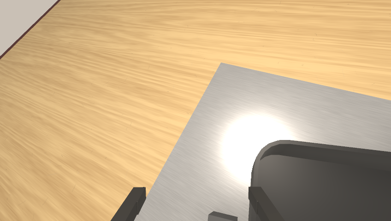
Q1. how far away is point (0, 152) from the camera in this shot
Use millimeters. Roughly is fine. Leave out the unit.
A1. 390

Q2. Estimate the camera's range to point (269, 83). Use millimeters. Roughly is fine. Leave out the unit.
A2. 290

Q3. Need depth of point (34, 87) from the camera. Use millimeters. Roughly is fine. Leave out the unit.
A3. 475

Q4. Give the range difference of point (86, 30) relative to point (322, 201). Use millimeters. Roughly is fine. Leave out the unit.
A4. 347

Q5. Could you estimate how far point (363, 22) is from the camera, in millimeters? Roughly is fine. Leave out the unit.
A5. 297

Q6. If I'm looking through this camera, how far away is point (273, 25), in millimeters? Roughly is fine. Leave out the unit.
A6. 348

